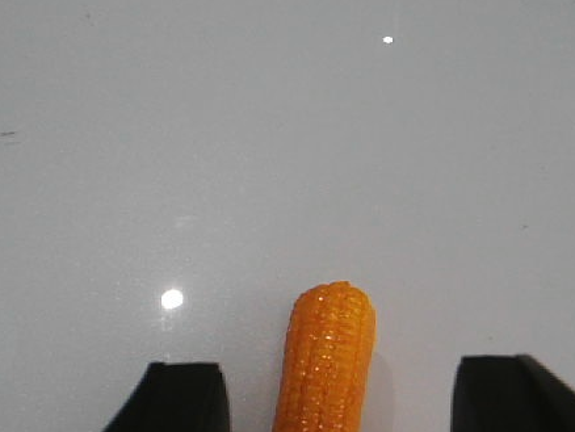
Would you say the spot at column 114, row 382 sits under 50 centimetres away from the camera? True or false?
True.
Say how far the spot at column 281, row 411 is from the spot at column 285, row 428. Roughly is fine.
They're about 1 centimetre apart.
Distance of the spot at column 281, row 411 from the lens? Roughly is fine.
30 centimetres from the camera.
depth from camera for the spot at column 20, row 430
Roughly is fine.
Looks like 33 centimetres.
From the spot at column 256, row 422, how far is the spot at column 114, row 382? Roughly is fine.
roughly 8 centimetres
